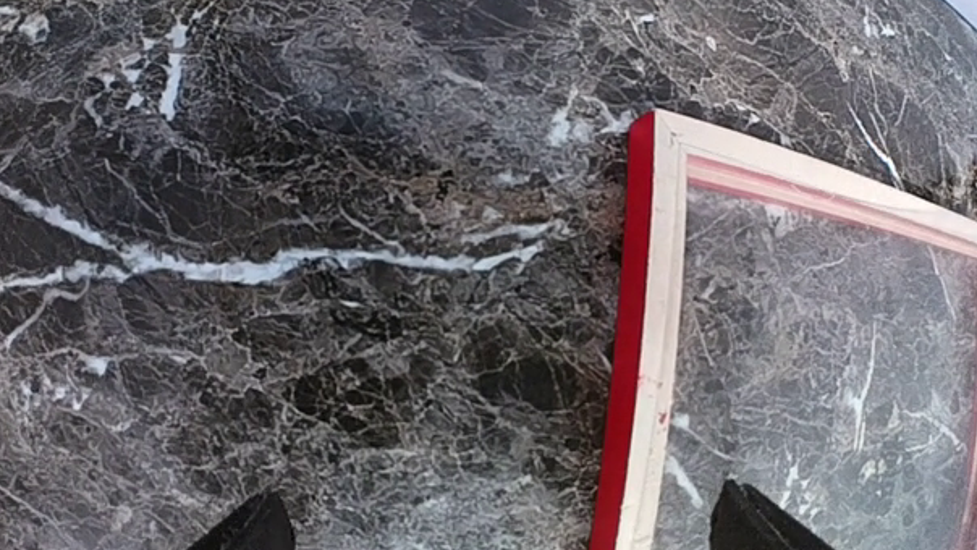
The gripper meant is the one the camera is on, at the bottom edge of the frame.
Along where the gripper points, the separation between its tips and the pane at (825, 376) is 0.124 metres.
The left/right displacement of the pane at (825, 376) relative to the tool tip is 0.163 metres right.
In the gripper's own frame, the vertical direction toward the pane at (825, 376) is down.
